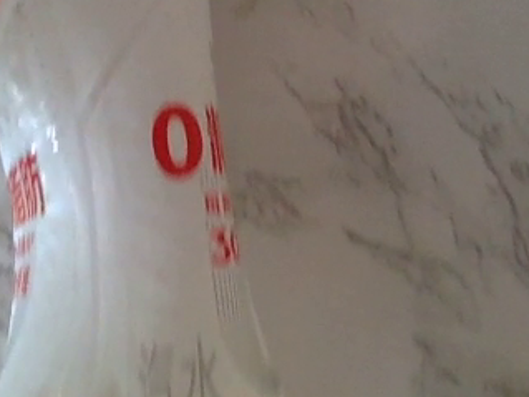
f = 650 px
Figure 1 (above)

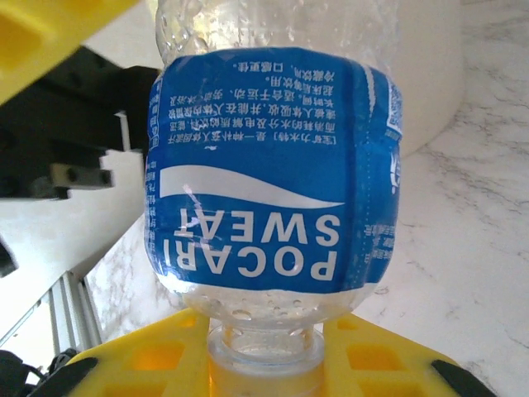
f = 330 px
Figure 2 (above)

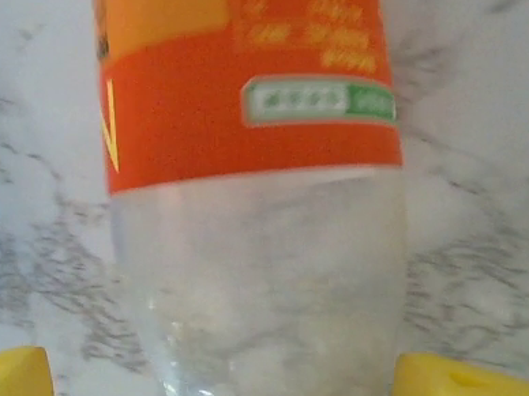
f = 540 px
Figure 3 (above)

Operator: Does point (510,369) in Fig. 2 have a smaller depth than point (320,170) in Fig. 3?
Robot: No.
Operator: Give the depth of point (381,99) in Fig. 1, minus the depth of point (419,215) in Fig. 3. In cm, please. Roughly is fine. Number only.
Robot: 3
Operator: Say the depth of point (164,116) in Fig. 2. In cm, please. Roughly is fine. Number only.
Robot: 6
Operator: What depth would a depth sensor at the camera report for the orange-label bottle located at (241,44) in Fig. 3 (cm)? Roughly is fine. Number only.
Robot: 8
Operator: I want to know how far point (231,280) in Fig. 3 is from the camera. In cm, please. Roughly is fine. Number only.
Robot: 8
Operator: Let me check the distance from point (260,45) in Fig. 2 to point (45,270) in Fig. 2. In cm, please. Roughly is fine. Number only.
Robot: 73
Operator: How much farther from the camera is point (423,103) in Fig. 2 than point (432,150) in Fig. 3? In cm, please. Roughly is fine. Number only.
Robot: 20
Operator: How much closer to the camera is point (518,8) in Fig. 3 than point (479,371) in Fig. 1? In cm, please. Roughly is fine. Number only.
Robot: 3
